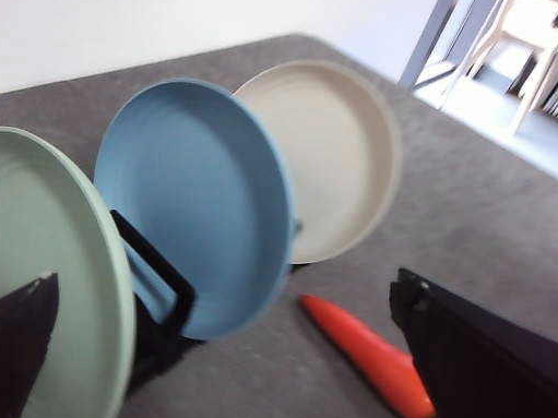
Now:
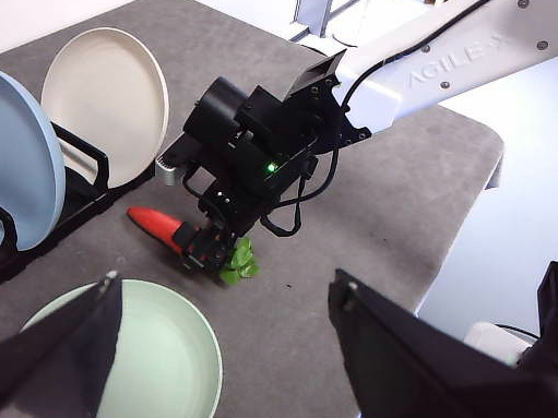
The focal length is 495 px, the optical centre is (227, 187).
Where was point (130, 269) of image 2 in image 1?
[317, 389]
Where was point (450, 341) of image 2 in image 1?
on the gripper
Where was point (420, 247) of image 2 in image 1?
out of view
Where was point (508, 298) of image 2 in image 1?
out of view
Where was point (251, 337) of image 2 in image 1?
out of view
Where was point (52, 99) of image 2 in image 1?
hidden
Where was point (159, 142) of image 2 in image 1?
[374, 219]
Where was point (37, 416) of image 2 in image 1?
on the gripper
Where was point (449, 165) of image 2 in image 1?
out of view
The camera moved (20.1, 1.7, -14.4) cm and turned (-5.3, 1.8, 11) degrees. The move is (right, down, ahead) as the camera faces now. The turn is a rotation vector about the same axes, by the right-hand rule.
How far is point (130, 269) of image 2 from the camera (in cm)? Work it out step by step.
Match in image 1: (317, 389)
Lens distortion: small
With the camera's turn undone = (317, 389) rotated by (5.3, -1.8, -11) degrees = (330, 318)
Disparity in x = 330 - 130 = 200 px
Pixels from centre = 330 - 227 = 103 px
Depth = (focal length * move right - pixels from centre * move ahead) / disparity = (495 * 20.1 - 103 * (-14.4)) / 200 = (9949.5 - (-1483.2)) / 200 = 11432.7 / 200 = 57.2 cm
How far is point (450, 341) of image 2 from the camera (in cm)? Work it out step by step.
Match in image 1: it moves with the camera, so can't triangulate
Depth ≈ 9.2 cm
